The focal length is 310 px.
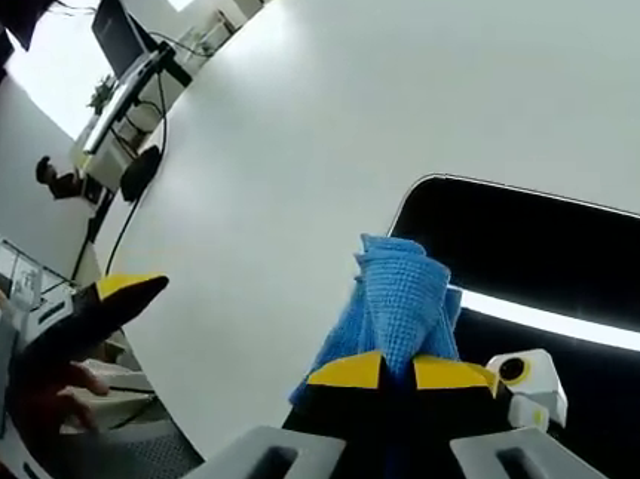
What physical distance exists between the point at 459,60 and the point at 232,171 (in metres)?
0.223

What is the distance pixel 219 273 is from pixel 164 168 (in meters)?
0.275

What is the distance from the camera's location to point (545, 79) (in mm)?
144

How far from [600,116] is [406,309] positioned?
16.1 cm

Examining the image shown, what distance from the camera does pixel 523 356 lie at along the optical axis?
0.097 meters

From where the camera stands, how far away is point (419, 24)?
242 millimetres

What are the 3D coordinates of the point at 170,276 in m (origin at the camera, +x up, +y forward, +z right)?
(-0.038, 0.278, -0.147)

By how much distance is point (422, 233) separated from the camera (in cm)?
15.0

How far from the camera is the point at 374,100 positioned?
0.220m

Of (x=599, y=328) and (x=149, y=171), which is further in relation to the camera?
(x=149, y=171)

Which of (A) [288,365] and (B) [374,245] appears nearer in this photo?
(B) [374,245]

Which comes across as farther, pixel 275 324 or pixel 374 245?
pixel 275 324

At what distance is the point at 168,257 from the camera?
294mm

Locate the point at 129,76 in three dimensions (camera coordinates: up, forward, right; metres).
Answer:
(0.373, 0.586, -0.490)

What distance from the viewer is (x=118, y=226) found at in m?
0.451

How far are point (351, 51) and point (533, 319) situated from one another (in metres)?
0.293

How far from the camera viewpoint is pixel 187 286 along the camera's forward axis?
25.3 centimetres

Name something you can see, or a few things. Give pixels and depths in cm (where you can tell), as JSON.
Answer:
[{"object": "blue cleaning cloth", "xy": [395, 298], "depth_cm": 10.3}, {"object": "mirror", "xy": [630, 283]}]
